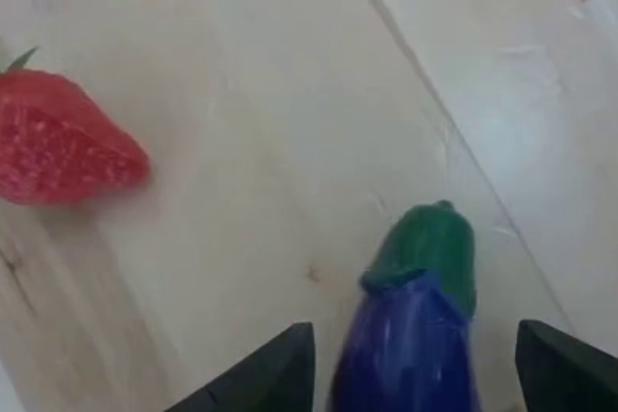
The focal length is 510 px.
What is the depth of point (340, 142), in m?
0.130
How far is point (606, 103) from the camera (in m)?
0.126
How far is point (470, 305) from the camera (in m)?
0.109
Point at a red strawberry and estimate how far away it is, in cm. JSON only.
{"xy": [53, 156], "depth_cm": 11.3}
